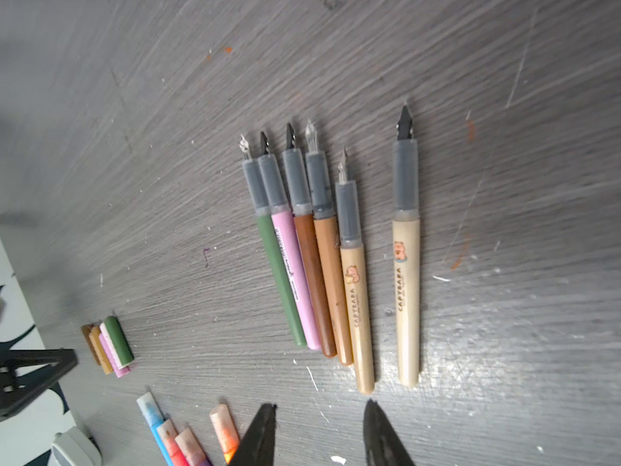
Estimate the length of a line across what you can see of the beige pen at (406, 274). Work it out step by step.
Real size ≈ 12.5 cm
Endpoints: (406, 102), (406, 386)
Apparent size = 386 - 102 = 284 px
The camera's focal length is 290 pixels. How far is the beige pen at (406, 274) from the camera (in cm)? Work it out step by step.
Depth = focal length * real size / apparent size = 290 * 12.5 / 284 = 12.8 cm
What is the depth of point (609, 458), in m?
0.115
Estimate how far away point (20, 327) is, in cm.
63.2
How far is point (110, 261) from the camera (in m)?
0.329
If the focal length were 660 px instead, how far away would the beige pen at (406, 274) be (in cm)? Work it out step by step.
Depth = focal length * real size / apparent size = 660 * 12.5 / 284 = 29.0 cm
